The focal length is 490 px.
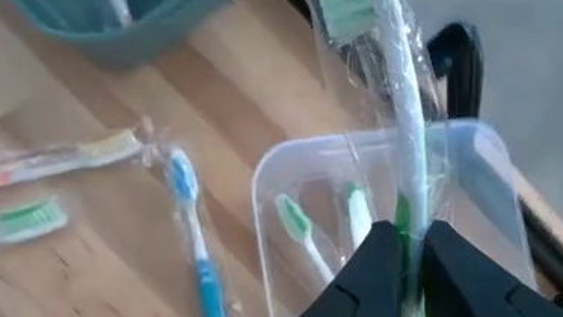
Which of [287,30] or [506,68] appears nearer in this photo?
[287,30]

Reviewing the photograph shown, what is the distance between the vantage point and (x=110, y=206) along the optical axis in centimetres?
29.5

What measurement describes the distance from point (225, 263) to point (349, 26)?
0.721 feet

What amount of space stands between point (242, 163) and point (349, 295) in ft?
0.799

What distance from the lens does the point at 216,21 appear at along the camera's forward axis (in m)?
0.323

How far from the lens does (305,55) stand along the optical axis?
32.8 cm

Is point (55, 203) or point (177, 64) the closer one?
point (55, 203)

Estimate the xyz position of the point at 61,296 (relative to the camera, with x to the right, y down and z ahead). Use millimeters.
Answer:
(-115, 73, 284)

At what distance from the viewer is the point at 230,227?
0.992ft

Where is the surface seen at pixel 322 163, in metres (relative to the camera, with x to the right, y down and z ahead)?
(0.027, 0.003, 0.313)

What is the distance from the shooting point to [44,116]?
29.8 centimetres

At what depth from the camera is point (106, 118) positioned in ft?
0.994

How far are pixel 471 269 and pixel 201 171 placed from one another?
244 millimetres

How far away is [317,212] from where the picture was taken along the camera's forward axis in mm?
303

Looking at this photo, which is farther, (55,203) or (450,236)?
(55,203)

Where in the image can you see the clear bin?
[482, 186]

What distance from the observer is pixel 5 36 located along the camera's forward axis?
11.92 inches

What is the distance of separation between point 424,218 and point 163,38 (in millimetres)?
223
